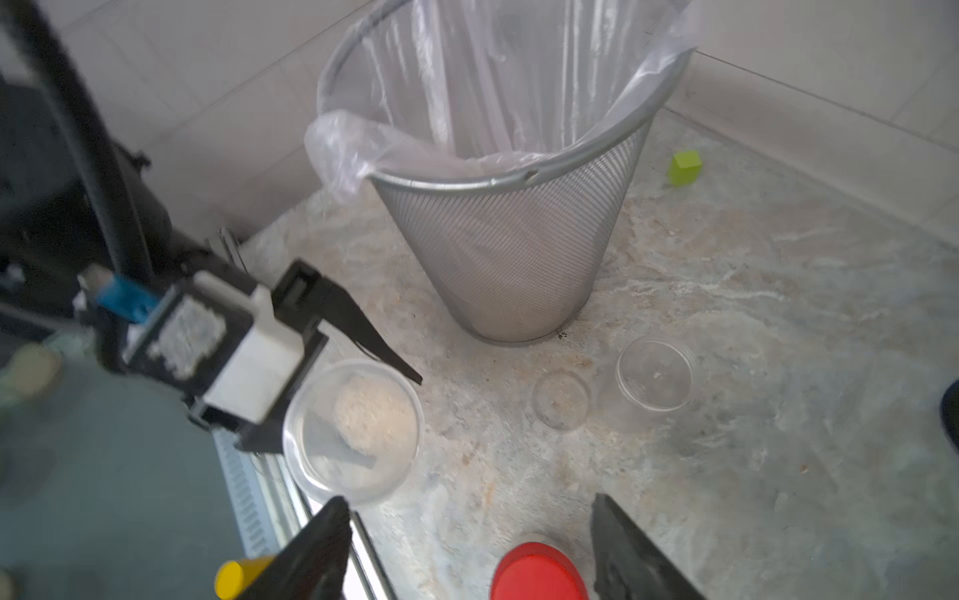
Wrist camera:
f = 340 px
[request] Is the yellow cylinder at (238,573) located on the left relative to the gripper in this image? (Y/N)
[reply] Y
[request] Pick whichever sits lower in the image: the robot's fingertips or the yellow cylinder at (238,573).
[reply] the yellow cylinder at (238,573)
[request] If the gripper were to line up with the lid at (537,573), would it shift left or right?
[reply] right
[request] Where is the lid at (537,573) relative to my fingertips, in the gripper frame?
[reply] right: 5.0 cm, down: 16.8 cm, forward: 7.5 cm
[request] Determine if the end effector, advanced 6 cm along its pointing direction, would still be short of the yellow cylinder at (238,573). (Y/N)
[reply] Y
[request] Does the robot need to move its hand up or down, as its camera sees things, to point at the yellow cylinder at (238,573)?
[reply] down
